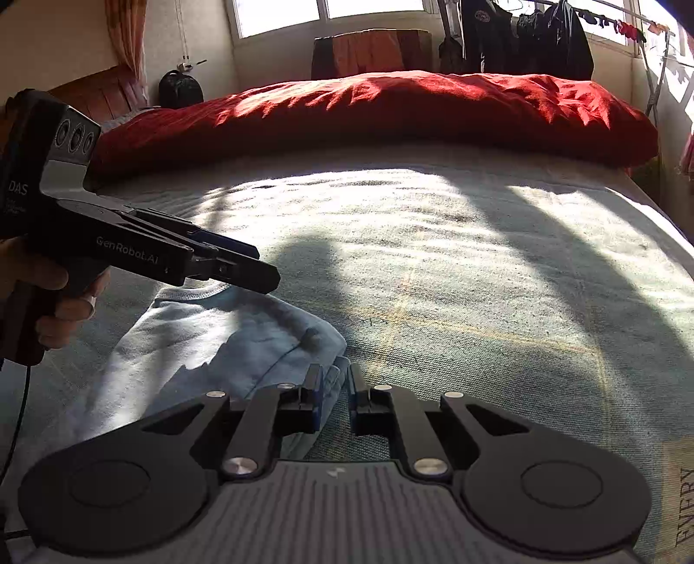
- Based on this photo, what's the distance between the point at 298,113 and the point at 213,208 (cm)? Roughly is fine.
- 32 cm
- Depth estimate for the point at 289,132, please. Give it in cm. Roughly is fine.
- 64 cm
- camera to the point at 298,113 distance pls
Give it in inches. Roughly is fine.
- 24 in
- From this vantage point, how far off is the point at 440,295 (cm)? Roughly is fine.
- 24 cm
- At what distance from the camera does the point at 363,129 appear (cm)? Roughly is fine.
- 60 cm
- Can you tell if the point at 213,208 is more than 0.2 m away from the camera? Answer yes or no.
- yes
